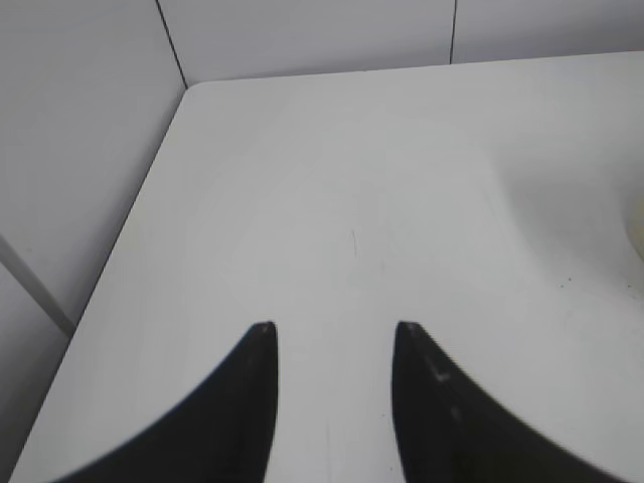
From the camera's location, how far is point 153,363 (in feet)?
1.400

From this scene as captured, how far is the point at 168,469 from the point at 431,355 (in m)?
0.054

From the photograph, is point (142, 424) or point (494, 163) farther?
point (494, 163)

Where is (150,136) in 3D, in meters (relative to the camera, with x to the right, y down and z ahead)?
(-0.223, -0.115, 0.647)

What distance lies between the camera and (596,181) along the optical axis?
50.3cm

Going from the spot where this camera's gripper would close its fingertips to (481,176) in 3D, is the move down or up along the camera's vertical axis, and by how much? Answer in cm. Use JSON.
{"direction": "up", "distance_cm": 8.7}

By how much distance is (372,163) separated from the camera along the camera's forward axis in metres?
0.565

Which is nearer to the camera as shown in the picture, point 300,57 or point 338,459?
point 338,459

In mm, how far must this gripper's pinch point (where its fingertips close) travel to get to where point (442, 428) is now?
47

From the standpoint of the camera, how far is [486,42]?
70.7cm

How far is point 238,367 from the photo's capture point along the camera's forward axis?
0.306 feet

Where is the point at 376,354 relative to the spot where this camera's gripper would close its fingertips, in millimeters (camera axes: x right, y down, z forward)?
(42, 71, 287)

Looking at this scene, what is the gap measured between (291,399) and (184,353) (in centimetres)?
10.6

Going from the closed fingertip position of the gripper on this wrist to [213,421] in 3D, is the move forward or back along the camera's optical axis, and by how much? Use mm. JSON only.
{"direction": "back", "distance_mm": 43}

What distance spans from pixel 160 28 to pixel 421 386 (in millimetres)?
702

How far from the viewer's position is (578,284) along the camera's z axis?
1.408 ft

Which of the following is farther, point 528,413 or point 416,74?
point 416,74

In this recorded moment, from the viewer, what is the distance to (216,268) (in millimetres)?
490

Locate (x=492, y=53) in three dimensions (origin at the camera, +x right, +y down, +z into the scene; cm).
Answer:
(24.5, -24.6, 71.8)

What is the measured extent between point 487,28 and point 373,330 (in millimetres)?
487

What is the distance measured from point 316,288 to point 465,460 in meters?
0.394

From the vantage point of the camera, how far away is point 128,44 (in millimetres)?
597

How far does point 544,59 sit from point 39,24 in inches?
23.01

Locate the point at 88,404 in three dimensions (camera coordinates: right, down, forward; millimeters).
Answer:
(-191, 146, 408)

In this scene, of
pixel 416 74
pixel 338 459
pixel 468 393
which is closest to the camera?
pixel 468 393

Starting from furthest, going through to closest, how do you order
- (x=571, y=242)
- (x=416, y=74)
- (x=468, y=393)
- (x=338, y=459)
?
1. (x=416, y=74)
2. (x=571, y=242)
3. (x=338, y=459)
4. (x=468, y=393)

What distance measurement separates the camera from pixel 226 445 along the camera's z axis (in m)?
0.071
